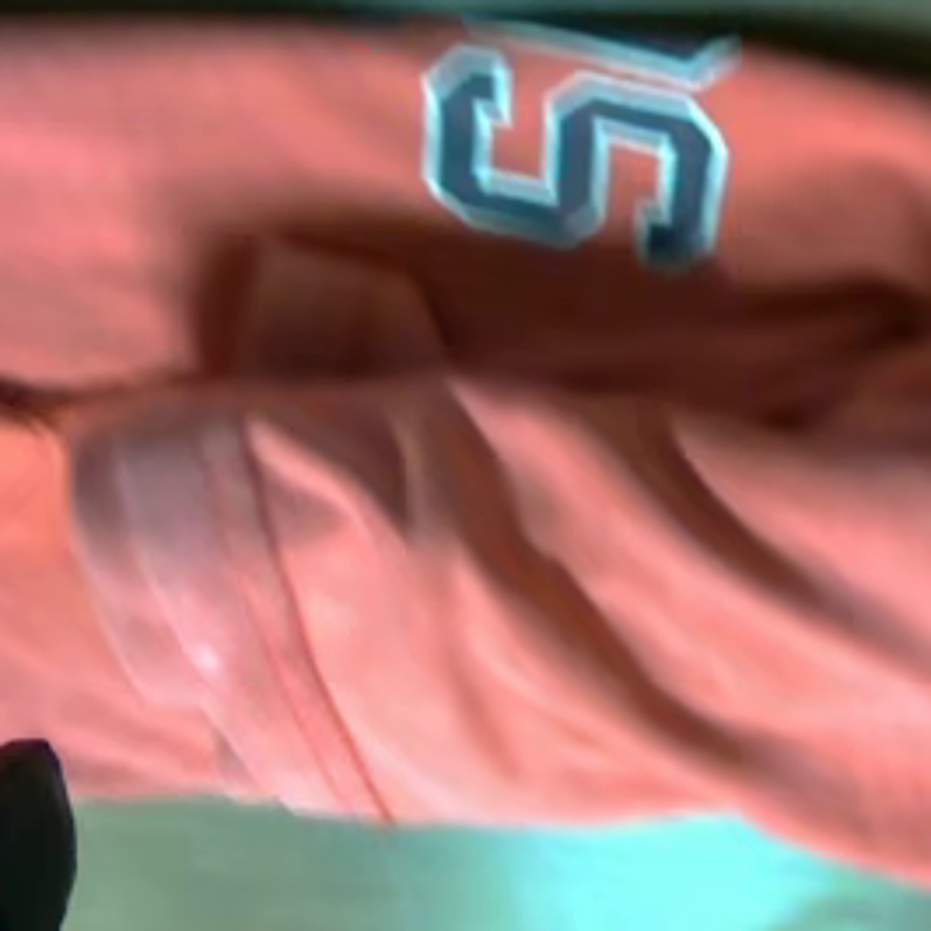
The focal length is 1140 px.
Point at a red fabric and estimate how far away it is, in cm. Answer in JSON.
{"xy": [463, 526], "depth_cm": 18.0}
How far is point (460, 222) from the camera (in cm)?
19.6
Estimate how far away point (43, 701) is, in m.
0.258
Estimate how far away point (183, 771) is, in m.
0.267
